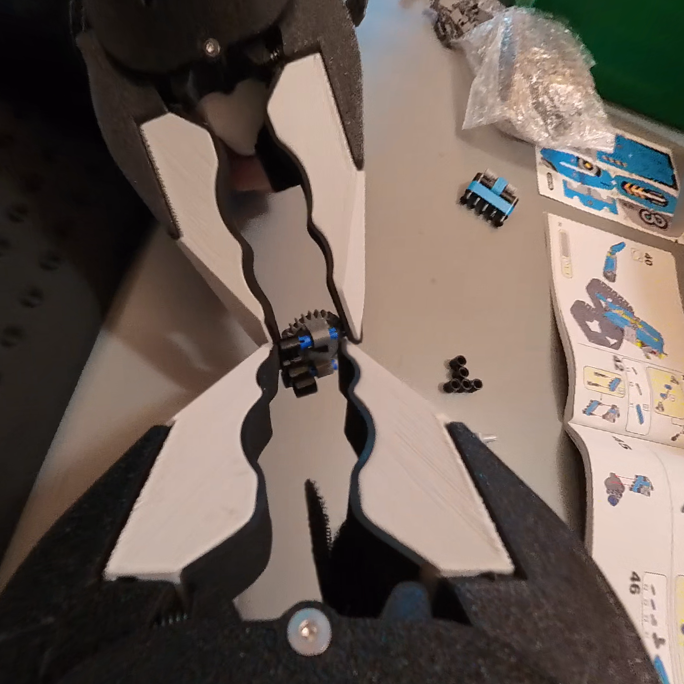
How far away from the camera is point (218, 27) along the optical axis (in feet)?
0.460

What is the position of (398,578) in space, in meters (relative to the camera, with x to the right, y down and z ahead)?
(0.010, 0.043, 0.065)

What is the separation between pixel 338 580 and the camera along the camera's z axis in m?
0.181

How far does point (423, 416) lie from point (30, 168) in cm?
24.1

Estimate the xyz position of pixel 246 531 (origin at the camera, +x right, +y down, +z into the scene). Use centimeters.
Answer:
(-1.7, 3.4, 6.5)

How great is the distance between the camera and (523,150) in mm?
382

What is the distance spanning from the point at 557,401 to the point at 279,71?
9.93 inches

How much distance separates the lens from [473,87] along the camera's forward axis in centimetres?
37.2

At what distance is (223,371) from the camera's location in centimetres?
20.9

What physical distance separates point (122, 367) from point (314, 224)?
0.414ft

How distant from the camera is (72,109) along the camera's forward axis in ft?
0.744

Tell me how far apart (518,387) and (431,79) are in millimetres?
291

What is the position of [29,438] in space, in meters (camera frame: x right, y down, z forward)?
(-0.139, 0.043, 0.156)

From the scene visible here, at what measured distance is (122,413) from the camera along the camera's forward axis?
18.3cm

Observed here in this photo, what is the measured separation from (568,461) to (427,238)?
0.595 feet

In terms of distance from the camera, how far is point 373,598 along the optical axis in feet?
0.596

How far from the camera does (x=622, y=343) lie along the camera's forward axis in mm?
302

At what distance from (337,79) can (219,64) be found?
42 mm
